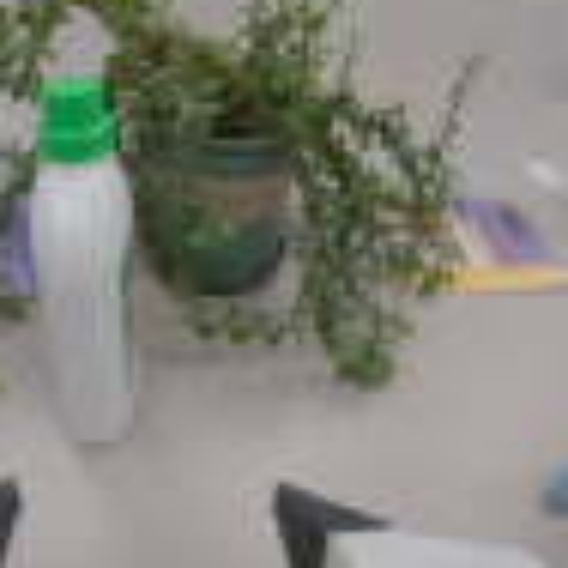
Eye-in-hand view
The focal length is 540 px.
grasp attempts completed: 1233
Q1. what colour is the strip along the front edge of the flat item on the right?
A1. It's a yellow-orange colour.

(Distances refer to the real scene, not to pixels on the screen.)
Q2. Please determine how far apart pixel (75, 534) and pixel (438, 305) are.
A2. I'd say 41.8 cm.

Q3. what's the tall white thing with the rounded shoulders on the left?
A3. It's a plastic bottle with a screw cap.

Q4. I want to know how far the green cap near (75, 123) is from pixel (160, 178).
A4. It comes to 12.2 cm.

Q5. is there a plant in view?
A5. Yes, there is.

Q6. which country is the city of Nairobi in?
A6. Nairobi is in Kenya.

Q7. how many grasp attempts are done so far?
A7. 1233 grasp attempts have been completed.

